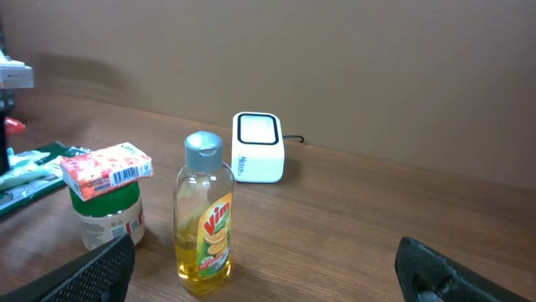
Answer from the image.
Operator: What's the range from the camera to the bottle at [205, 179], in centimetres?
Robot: 22.7 cm
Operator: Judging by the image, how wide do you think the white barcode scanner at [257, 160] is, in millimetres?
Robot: 86 mm
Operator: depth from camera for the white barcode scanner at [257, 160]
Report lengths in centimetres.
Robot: 45.4 cm
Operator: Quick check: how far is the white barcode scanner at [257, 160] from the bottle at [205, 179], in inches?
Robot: 9.0 in
